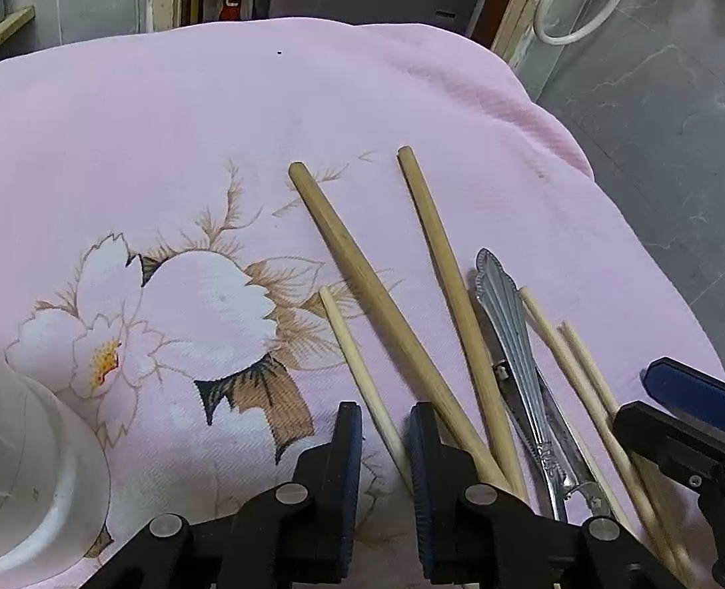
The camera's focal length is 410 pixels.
Operator: the depth at the thin chopstick at [355, 355]?
[A] 0.24 m
[B] 0.13 m
Robot: [B]
Operator: Is the pink cloth at [178, 142] more than 0.4 m from where the picture was taken?
[A] Yes
[B] No
Robot: [B]
Operator: As seen in the photo, which lies farther from the camera: the metal handle at [502, 315] or the spot at [50, 486]?
[A] the spot at [50, 486]
[B] the metal handle at [502, 315]
Robot: [B]
Operator: Can you measure the pink cloth at [178, 142] to the spot at [50, 486]?
[A] 0.10 m
[B] 0.07 m
[C] 0.16 m
Robot: [C]
Operator: I need to know which is nearer the camera, the spot at [404, 66] or the spot at [360, 142].
[A] the spot at [404, 66]
[B] the spot at [360, 142]
Robot: [B]
